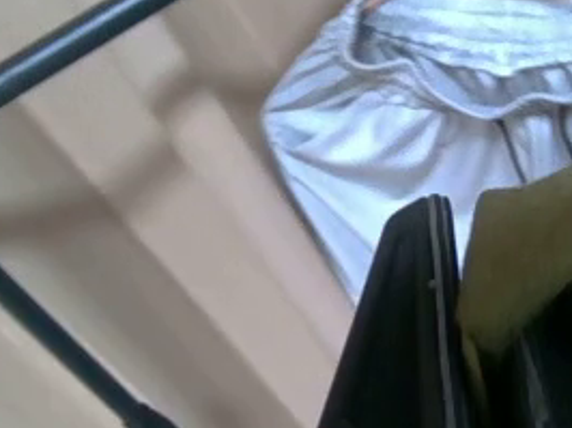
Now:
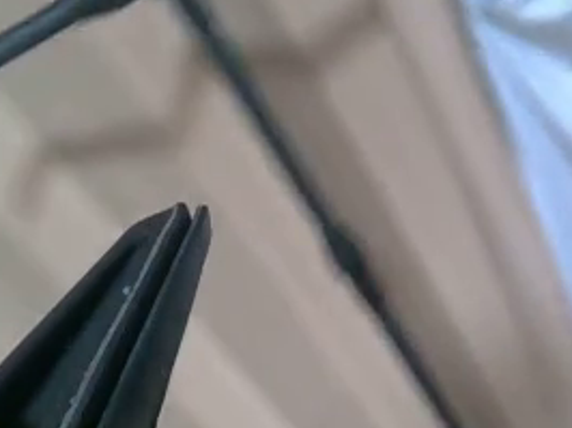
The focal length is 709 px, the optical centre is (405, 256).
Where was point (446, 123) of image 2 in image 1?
[267, 263]
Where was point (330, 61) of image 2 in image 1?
[136, 205]
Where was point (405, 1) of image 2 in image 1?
[202, 149]
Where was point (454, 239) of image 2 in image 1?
[300, 365]
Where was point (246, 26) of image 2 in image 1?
[30, 184]
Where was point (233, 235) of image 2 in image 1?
[47, 396]
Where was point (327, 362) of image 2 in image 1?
out of view
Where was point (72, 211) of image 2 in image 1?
out of view
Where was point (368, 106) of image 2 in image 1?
[186, 246]
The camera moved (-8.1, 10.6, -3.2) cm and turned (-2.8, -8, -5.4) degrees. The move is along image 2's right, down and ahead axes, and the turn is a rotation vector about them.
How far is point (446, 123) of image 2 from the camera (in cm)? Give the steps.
Match in image 1: (267, 263)
Lens distortion: small
Corrected for the turn = (267, 263) rotated by (2.8, 8, 5.4) degrees = (369, 220)
Shift in y = 220 − 123 = 97 px
Pixels from centre = 220 − 256 = -36 px
Depth = (focal length × move down − pixels from centre × move ahead) ÷ shift = (709 × 10.6 − (-36) × (-3.2)) ÷ 97 = (7515.4 − 115.2) ÷ 97 = 7400.2 ÷ 97 = 76.3 cm
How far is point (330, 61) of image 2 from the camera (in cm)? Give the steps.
Match in image 1: (136, 205)
Lens distortion: small
Corrected for the turn = (136, 205) rotated by (2.8, 8, 5.4) degrees = (250, 153)
Shift in y = 153 − 61 = 92 px
Pixels from centre = 153 − 256 = -103 px
Depth = (focal length × move down − pixels from centre × move ahead) ÷ shift = (709 × 10.6 − (-103) × (-3.2)) ÷ 92 = (7515.4 − 329.6) ÷ 92 = 7185.8 ÷ 92 = 78.1 cm
